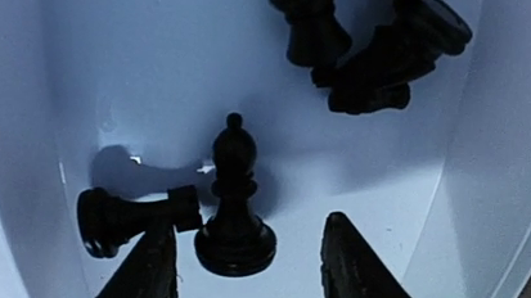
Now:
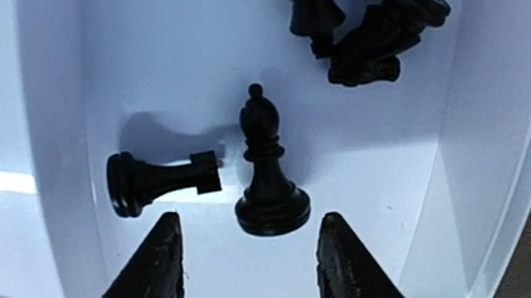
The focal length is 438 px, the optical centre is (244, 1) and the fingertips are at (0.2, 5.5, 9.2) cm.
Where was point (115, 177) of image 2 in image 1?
[86, 217]
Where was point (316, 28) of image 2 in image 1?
[320, 59]
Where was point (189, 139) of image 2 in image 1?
[166, 173]
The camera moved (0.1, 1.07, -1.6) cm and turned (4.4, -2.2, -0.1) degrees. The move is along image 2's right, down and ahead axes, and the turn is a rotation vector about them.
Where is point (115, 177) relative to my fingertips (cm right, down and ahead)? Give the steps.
Match in image 1: (86, 217)
Lens distortion: too large to triangulate
Estimated depth ~ 10.3 cm
Right of the camera ~ -3.3 cm
Down from the camera ~ 4.5 cm
From the fingertips = (right, down, depth) - fingertips = (-3.3, 4.5, 10.3) - (0.2, 5.5, 9.2) = (-3.5, -1.0, 1.1) cm
If I closed now, would that point be between the fingertips? maybe
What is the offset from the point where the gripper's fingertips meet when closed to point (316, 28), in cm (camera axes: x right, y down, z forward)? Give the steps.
Match in image 1: (320, 59)
Lens distortion: small
Corrected for the turn = (320, 59) rotated by (-4.4, 2.2, 0.1) degrees = (338, 94)
Disparity in y = 94 - 28 = 66 px
Pixels from centre = 94 - 1 = 93 px
Depth = (focal length * move down - pixels from centre * move ahead) / disparity = (438 * 1.07 - 93 * (-1.6)) / 66 = (468.66 - (-148.8)) / 66 = 617.46 / 66 = 9.4 cm
Right of the camera = (x - centre x) * depth / focal length = (316 - 244) * 9.4 / 438 = 1.5 cm
Down from the camera = (y - centre y) * depth / focal length = (28 - 1) * 9.4 / 438 = 0.6 cm
From the fingertips = (right, down, depth) - fingertips = (1.5, 0.6, 9.4) - (0.2, 5.5, 9.2) = (1.3, -4.9, 0.2) cm
If I closed now, would that point be between the fingertips? no
